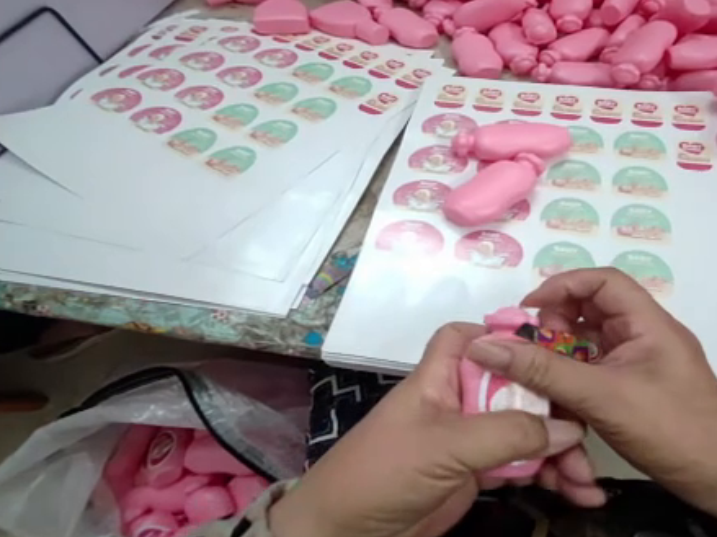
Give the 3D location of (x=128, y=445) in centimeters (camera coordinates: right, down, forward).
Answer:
(-21.6, 22.5, 60.0)

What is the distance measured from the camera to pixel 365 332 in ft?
1.050

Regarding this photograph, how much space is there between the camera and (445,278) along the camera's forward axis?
329mm

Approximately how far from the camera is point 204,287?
381 mm

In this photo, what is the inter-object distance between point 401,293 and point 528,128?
0.631 feet

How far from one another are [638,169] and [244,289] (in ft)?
1.005

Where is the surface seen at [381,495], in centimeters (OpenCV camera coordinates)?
(1.1, 10.6, 20.2)

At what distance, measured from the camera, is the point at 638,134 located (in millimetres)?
359

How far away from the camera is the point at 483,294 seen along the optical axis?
12.66 inches

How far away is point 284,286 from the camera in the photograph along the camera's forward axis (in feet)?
1.222

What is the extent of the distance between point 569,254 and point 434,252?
3.56 inches

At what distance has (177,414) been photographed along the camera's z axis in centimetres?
44.7

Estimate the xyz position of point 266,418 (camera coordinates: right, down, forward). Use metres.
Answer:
(-0.065, 0.152, 0.448)

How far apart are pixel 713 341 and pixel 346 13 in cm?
52.5

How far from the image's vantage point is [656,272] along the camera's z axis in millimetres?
304

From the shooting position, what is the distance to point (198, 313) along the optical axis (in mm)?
376

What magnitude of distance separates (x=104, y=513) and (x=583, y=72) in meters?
0.670
